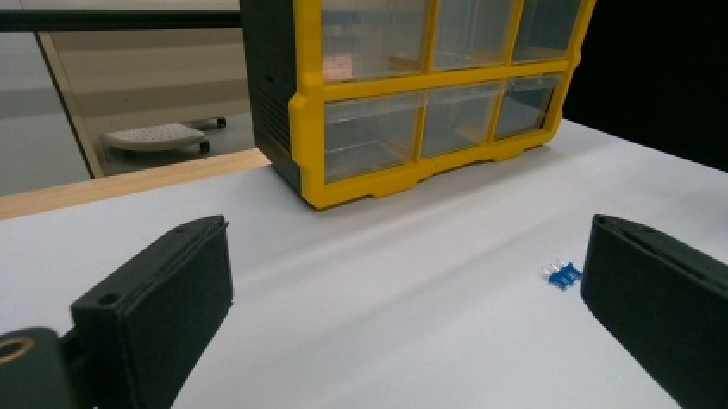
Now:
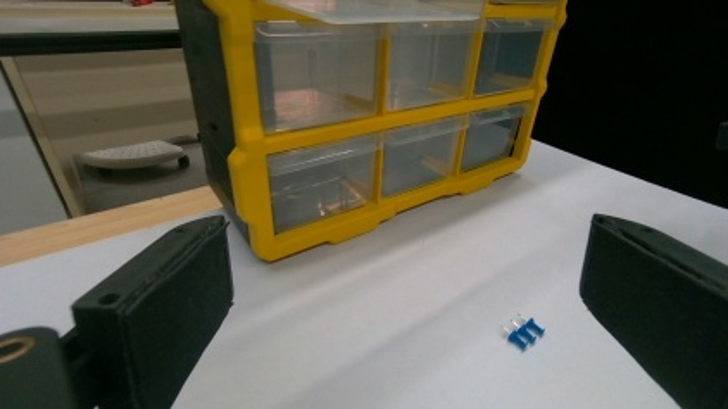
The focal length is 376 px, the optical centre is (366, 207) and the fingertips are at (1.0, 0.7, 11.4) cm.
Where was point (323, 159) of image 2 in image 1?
[372, 111]
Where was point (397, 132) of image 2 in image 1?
[440, 91]
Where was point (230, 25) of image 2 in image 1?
out of view
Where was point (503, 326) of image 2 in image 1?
[543, 268]
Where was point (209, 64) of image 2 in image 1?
[273, 15]
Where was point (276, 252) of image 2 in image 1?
[325, 200]
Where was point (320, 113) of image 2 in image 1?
[368, 70]
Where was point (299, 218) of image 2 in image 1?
[345, 171]
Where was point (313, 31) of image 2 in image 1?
out of view
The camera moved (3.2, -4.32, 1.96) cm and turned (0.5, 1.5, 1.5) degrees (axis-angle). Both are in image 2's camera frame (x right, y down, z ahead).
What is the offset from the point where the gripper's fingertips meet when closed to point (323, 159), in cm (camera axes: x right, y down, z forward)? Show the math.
Match in image 1: (372, 111)
Lens distortion: small
Corrected for the turn = (372, 111) rotated by (-0.5, -1.5, -1.5) degrees = (360, 114)
Shift in y = 114 − 159 = -45 px
Pixels from centre = 114 − 207 = -93 px
Depth = (focal length × move down − pixels from centre × move ahead) / shift = (376 × (-4.32) − (-93) × 1.96) / (-45) = (-1624.32 − (-182.28)) / (-45) = -1442.04 / (-45) = 32.0 cm
Right of the camera = (x − centre x) × depth / focal length = (323 − 366) × 32.0 / 376 = -3.7 cm
Down from the camera = (y − centre y) × depth / focal length = (159 − 207) × 32.0 / 376 = -4.1 cm
Offset = (right, down, depth) − fingertips = (-3.7, -4.1, 32.0) − (1.0, 0.7, 11.4) = (-4.7, -4.8, 20.6) cm
Between the fingers? no
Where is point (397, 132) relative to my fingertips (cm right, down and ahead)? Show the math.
Match in image 1: (440, 91)
Lens distortion: small
Corrected for the turn = (440, 91) rotated by (-0.5, -1.5, -1.5) degrees = (427, 93)
Shift in y = 93 − 132 = -39 px
Pixels from centre = 93 − 207 = -114 px
Depth = (focal length × move down − pixels from centre × move ahead) / shift = (376 × (-4.32) − (-114) × 1.96) / (-39) = (-1624.32 − (-223.44)) / (-39) = -1400.88 / (-39) = 35.9 cm
Right of the camera = (x − centre x) × depth / focal length = (397 − 366) × 35.9 / 376 = 3.0 cm
Down from the camera = (y − centre y) × depth / focal length = (132 − 207) × 35.9 / 376 = -7.2 cm
Offset = (right, down, depth) − fingertips = (3.0, -7.2, 35.9) − (1.0, 0.7, 11.4) = (2.0, -7.9, 24.5) cm
Between the fingers? no
